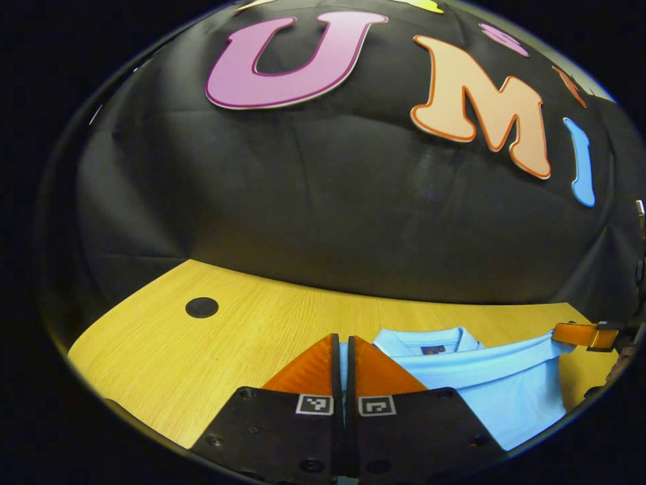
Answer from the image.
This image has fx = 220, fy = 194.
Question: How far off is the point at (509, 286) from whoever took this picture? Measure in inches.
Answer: 12.7 inches

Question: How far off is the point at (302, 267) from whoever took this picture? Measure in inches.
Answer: 13.8 inches

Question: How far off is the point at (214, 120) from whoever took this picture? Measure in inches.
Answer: 10.6 inches

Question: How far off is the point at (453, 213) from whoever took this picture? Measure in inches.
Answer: 11.4 inches

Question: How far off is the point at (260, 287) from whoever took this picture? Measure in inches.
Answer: 14.1 inches

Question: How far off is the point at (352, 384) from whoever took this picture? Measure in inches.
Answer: 3.2 inches

